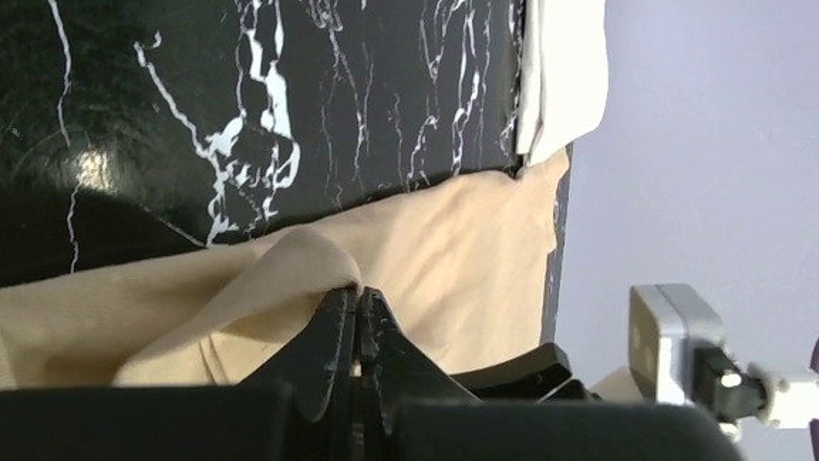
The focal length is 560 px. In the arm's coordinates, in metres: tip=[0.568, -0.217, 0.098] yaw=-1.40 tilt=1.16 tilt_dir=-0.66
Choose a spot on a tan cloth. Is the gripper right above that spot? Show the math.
Tan cloth: at (454, 252)
Spot straight below the gripper: (179, 263)
Error right in the image: about 0.249 m
Error up in the image: about -0.047 m
Image right, in the arm's axes = (cos(yaw), sin(yaw)) = (cos(-1.40), sin(-1.40)) = (0.170, -0.985)
Image up, in the arm's axes = (-sin(yaw), cos(yaw)) = (0.985, 0.170)
Move = error right * image right + error up * image up = 0.249 * (0.170, -0.985) + (-0.047) * (0.985, 0.170) = (-0.004, -0.253) m
Goal = tip + move = (0.568, -0.217) + (-0.004, -0.253) = (0.564, -0.470) m
Length of the move = sqrt((-0.004)^2 + (-0.253)^2) = 0.253 m
Lined up (within 0.02 m)? 0.253 >= 0.02, so no
